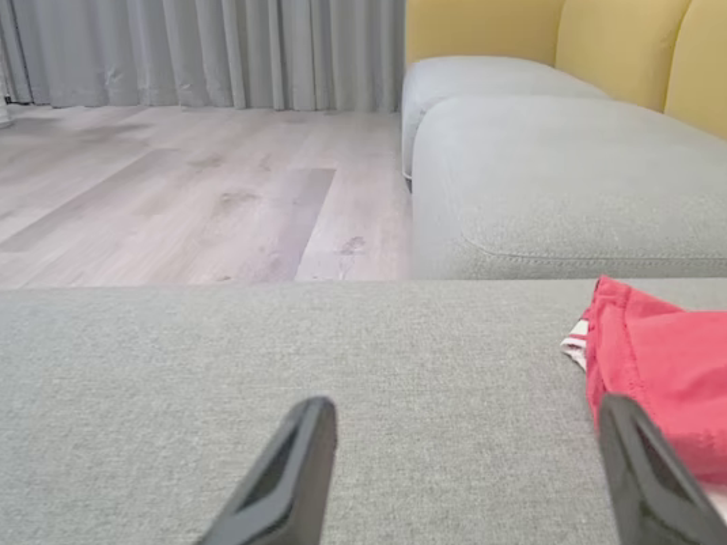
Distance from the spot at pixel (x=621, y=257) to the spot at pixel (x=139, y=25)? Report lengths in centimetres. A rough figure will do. 355 cm
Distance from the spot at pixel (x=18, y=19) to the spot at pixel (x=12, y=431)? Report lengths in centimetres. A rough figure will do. 395 cm
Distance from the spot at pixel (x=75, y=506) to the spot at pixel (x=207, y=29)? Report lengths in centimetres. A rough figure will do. 371 cm
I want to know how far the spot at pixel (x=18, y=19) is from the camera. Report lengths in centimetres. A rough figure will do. 370 cm
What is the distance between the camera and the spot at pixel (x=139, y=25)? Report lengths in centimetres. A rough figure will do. 368 cm
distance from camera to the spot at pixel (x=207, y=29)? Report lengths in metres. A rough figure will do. 3.66 m
